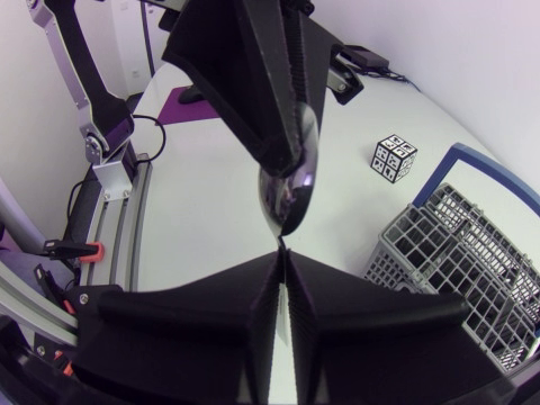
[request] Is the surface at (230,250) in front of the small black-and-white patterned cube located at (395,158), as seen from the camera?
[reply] yep
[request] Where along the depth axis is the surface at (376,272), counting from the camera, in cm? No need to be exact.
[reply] ~26 centimeters
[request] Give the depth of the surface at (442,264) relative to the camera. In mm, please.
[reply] ~199 millimeters
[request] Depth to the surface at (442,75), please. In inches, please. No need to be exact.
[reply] ~25 inches
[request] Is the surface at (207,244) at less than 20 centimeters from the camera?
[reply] nope
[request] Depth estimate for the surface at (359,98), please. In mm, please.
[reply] ~693 millimeters
